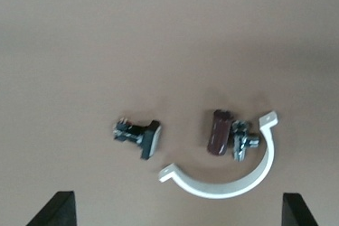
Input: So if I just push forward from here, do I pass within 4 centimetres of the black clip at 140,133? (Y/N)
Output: N
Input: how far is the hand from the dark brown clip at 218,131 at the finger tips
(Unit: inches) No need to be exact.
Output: 13 inches
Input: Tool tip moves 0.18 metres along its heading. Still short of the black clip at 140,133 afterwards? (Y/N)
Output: Y
